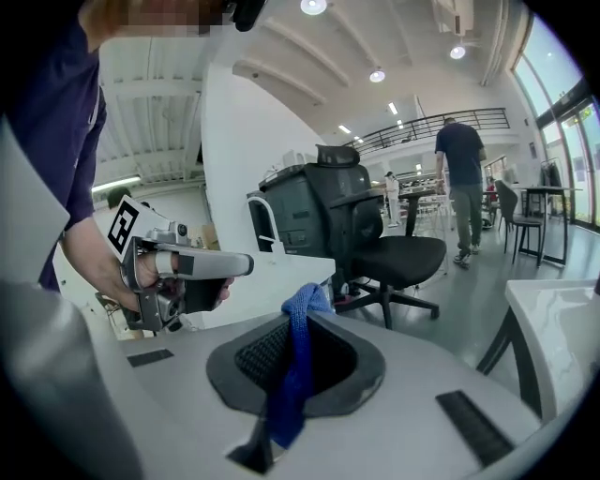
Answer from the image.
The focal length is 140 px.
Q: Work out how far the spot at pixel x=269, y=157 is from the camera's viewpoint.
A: About 2.046 metres from the camera.
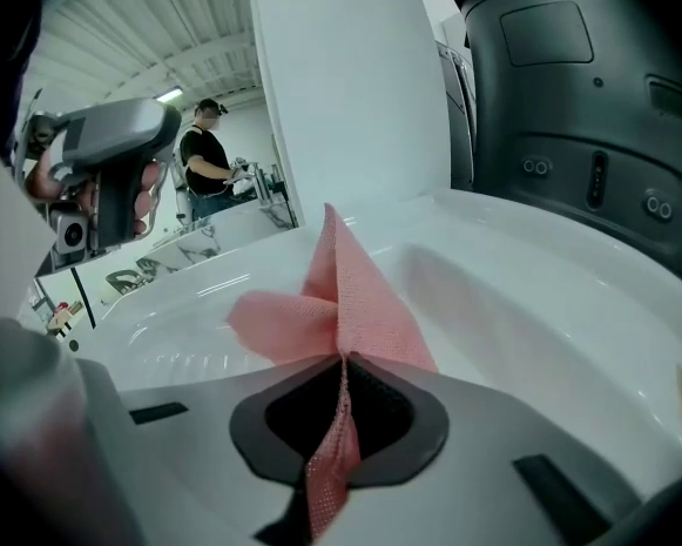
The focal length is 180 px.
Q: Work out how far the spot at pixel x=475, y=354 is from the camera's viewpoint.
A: About 0.092 metres from the camera.
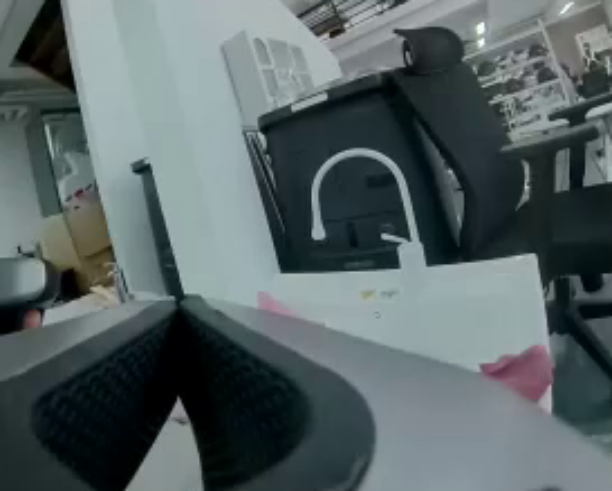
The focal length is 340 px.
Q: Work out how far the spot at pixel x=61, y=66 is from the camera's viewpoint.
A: About 2.070 metres from the camera.
